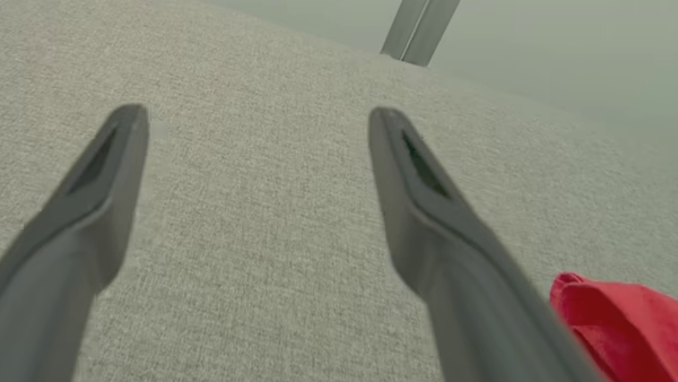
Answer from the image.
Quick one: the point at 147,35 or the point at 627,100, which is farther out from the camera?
the point at 627,100
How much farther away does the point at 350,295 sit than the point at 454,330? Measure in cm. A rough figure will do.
18 cm
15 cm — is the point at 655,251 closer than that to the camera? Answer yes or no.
no
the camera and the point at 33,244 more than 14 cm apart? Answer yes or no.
no
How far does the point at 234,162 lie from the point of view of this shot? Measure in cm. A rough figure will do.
30 cm
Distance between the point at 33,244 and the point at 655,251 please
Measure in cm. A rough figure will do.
38 cm
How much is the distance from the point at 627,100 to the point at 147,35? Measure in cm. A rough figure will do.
73 cm
